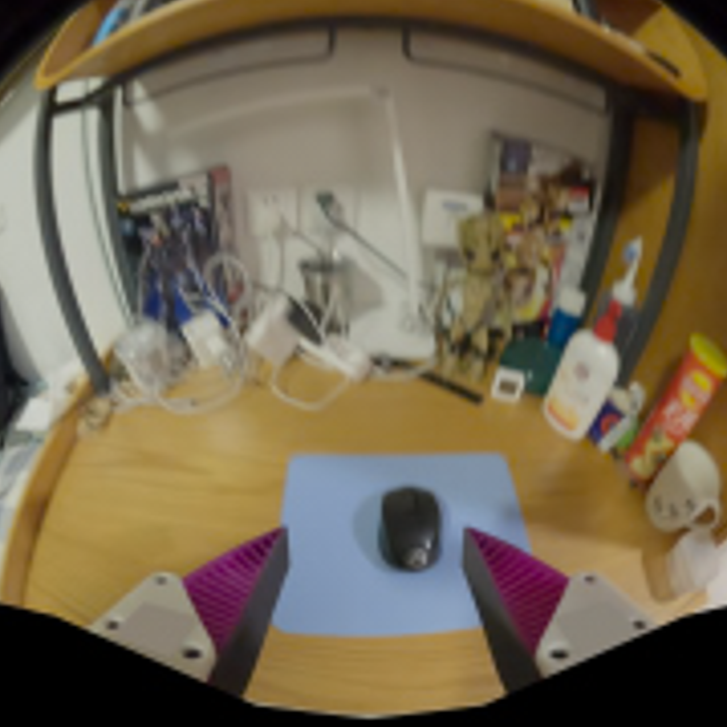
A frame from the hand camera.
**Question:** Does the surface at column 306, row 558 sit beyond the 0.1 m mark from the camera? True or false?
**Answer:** True.

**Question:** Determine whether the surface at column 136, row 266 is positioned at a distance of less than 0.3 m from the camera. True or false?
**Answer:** False.

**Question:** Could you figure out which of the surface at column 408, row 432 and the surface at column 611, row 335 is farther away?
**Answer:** surface at column 408, row 432

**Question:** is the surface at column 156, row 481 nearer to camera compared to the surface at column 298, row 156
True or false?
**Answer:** True.

